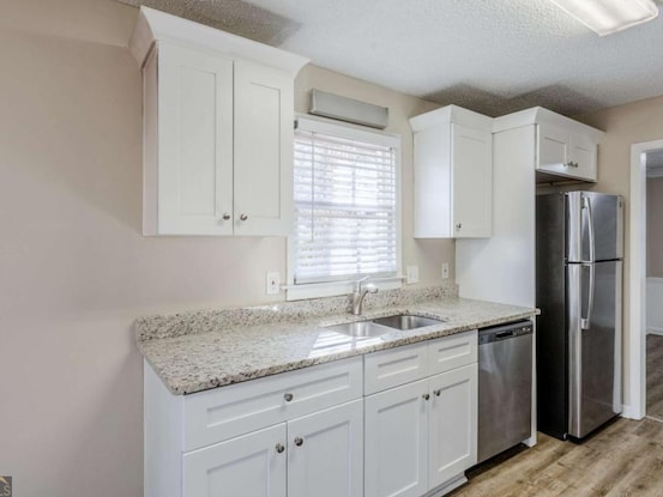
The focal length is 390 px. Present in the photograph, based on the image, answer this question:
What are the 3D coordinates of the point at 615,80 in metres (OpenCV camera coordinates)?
(1.88, -1.11, 2.68)

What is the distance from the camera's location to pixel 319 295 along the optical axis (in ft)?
7.85

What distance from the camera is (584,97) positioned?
299 cm

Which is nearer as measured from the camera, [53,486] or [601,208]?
[53,486]

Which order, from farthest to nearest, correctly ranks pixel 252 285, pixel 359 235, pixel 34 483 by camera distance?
pixel 359 235 → pixel 252 285 → pixel 34 483

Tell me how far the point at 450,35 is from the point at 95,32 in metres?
1.69

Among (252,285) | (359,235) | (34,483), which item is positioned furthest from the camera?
(359,235)

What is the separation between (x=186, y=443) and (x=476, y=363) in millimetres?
1639

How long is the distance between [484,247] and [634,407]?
5.52ft

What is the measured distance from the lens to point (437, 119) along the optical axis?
2.71 metres

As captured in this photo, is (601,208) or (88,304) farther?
(601,208)

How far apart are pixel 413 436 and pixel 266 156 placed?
1.54m

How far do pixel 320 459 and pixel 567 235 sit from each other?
7.19ft

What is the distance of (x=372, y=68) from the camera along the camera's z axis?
244cm

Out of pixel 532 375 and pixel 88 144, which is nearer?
pixel 88 144

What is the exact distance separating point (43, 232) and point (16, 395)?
66 cm

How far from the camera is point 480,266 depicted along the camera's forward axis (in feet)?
9.99

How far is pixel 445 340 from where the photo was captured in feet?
6.95

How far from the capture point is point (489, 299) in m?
2.99

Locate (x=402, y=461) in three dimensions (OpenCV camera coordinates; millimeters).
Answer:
(339, 1028, 1922)

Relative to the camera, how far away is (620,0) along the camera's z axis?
1.68 metres

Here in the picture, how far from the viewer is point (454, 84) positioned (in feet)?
8.88

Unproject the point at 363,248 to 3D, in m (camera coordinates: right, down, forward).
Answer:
(0.21, 0.00, 2.63)
